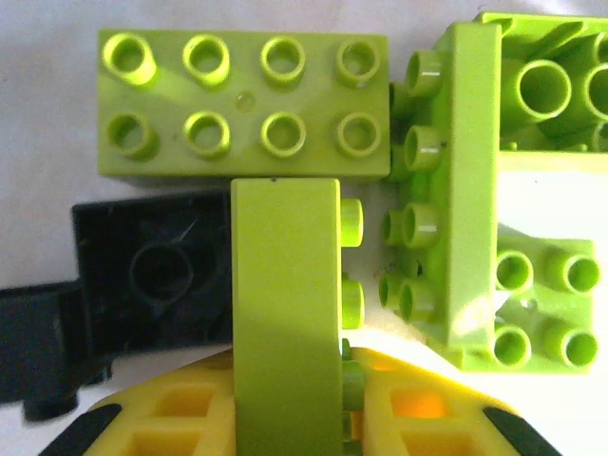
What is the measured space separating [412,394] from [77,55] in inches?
4.49

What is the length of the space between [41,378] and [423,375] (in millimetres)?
71

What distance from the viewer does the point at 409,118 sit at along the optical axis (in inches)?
3.57

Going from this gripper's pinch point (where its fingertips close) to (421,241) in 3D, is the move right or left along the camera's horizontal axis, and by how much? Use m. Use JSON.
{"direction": "right", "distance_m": 0.024}

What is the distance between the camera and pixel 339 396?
0.212 ft

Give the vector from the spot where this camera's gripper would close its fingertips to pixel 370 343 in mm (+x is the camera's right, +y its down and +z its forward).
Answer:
(19, -4, 7)

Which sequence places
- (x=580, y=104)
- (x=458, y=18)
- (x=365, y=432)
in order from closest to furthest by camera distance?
(x=365, y=432) → (x=580, y=104) → (x=458, y=18)

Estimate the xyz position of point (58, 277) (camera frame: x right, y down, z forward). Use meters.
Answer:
(-0.062, 0.012, 0.096)

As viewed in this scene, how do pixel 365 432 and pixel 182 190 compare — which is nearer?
pixel 365 432

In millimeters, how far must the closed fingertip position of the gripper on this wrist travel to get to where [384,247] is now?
38

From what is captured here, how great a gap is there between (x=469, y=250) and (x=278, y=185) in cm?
3.8

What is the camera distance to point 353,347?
92 mm

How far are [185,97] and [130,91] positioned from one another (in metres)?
0.01

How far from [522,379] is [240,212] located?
9.3cm

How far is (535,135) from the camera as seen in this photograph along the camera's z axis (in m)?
0.10

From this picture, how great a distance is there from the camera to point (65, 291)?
6.9cm

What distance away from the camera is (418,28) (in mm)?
103

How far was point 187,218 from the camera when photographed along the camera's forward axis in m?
0.08

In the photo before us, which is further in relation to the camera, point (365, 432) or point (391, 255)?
point (391, 255)

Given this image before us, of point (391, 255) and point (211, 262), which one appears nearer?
point (211, 262)

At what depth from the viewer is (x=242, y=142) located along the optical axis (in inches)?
3.11

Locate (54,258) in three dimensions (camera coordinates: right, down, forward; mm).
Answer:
(-63, 7, 96)

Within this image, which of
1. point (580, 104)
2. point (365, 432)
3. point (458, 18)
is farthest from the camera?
point (458, 18)

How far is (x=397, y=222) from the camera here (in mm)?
90

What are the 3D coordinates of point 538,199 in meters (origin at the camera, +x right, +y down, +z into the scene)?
(0.067, -0.009, 0.104)

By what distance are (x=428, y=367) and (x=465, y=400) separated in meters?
0.04
